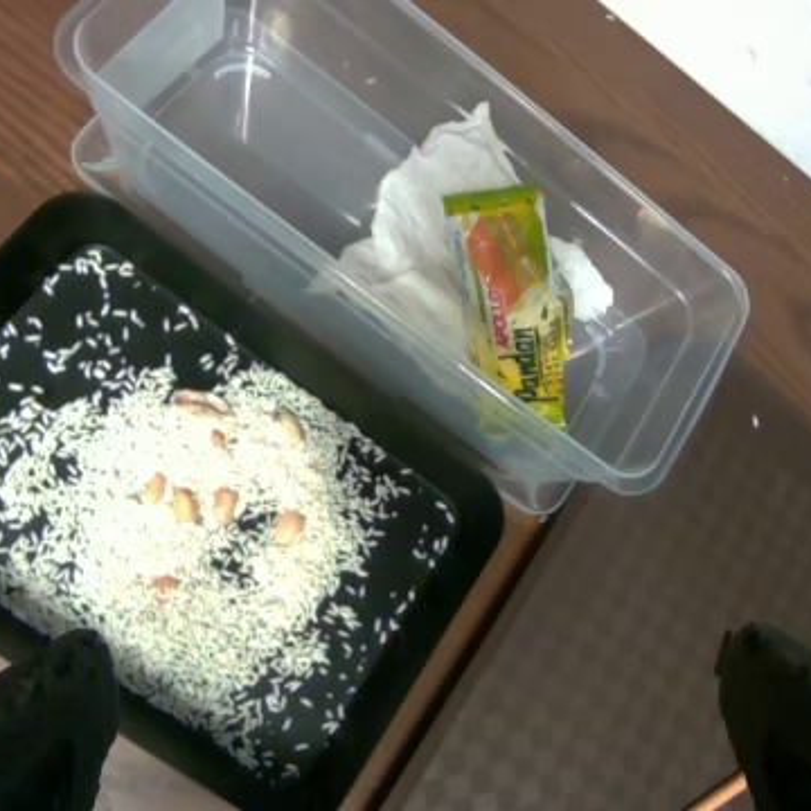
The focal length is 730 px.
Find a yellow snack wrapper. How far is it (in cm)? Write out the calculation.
Position in the image: (521, 302)
Endpoints: (468, 318), (570, 300)
Span in pixels = √((570 − 468)² + (318 − 300)²) = 104 px
Real span ≈ 5.5 cm
Depth = focal length × real span / span in pixels = 730 × 5.5 / 104 = 38.6 cm
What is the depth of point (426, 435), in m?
0.400
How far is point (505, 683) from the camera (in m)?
0.394
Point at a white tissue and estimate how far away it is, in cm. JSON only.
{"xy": [399, 262], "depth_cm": 40.4}
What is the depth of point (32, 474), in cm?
34.8
